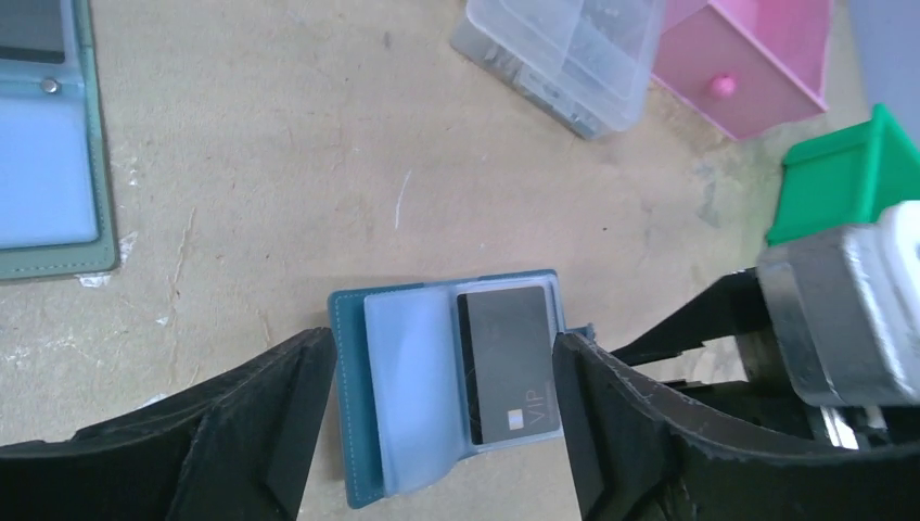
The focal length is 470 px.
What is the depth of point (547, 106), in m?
0.326
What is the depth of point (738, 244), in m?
0.423
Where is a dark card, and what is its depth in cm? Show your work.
Pixel: (506, 337)
Edges: (501, 290), (517, 437)
Size in the image = √((517 - 501)² + (437 - 290)²) = 148 px
Physical size ≈ 8.6 cm
Distance = focal length · physical size / size in the image = 470 · 8.6 / 148 = 27.3 cm
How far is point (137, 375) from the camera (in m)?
0.206
